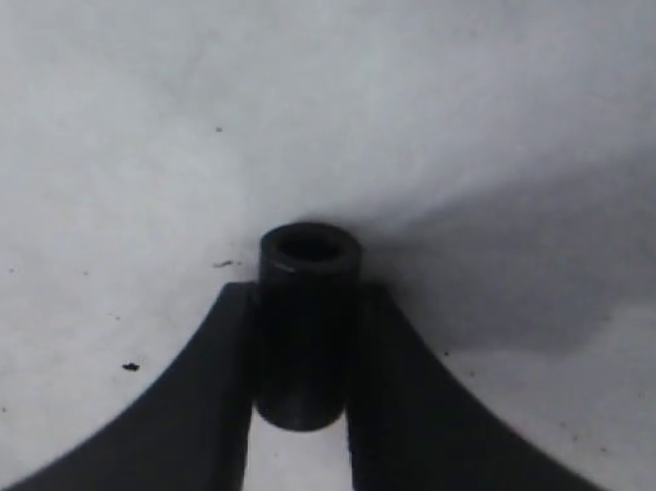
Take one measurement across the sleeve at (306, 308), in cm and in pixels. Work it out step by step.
Real size ≈ 3.6 cm
Opposite edges: (301, 431), (311, 223)
Size in pixels = sqrt((311 - 301)^2 + (431 - 223)^2) = 208 px
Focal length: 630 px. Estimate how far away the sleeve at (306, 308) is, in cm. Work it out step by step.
Distance from the camera = focal length * real size / size in pixels = 630 * 3.6 / 208 = 10.9 cm
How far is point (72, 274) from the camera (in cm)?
13.4
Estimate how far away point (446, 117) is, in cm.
10.0
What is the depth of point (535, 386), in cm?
11.0
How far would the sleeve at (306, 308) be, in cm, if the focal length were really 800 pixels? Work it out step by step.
Distance from the camera = focal length * real size / size in pixels = 800 * 3.6 / 208 = 13.8 cm
